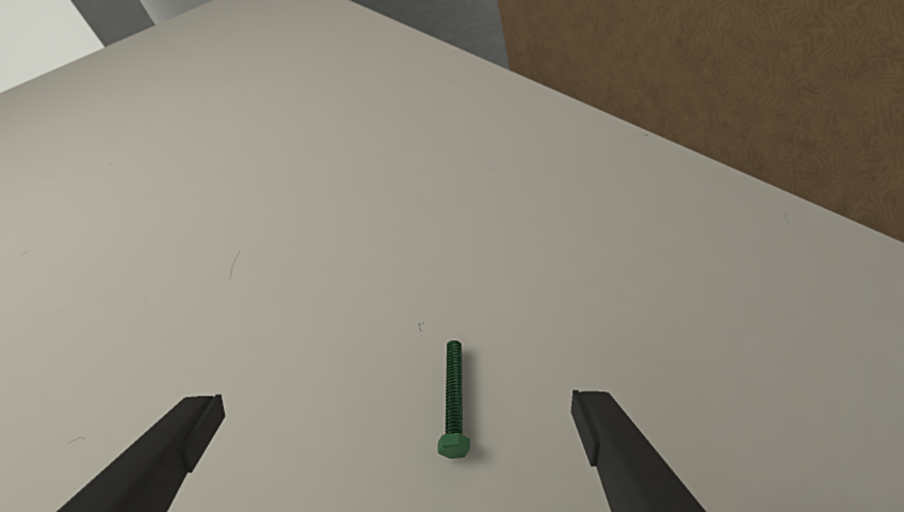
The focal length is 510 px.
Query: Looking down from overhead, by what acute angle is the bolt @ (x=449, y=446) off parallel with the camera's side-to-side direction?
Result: 90 deg
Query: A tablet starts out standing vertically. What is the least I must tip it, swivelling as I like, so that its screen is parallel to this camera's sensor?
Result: 43 deg
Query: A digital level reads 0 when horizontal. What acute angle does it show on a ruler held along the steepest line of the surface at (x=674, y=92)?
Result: 90 deg
